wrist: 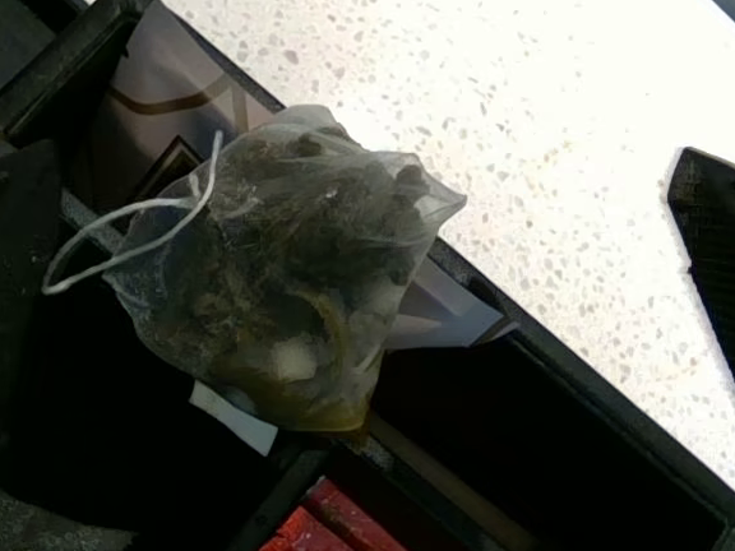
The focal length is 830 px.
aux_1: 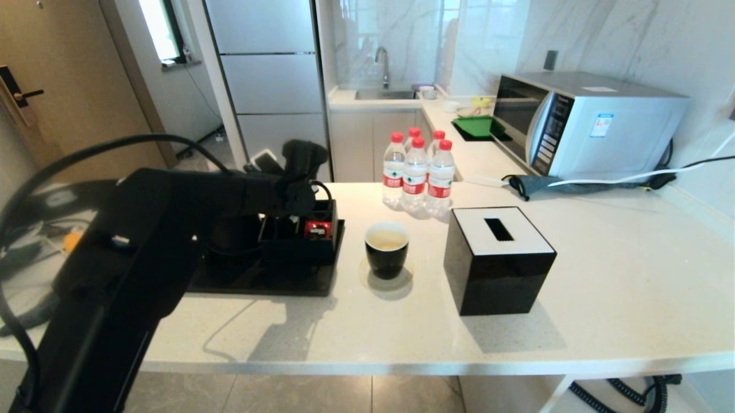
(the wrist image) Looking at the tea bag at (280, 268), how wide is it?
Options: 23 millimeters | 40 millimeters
40 millimeters

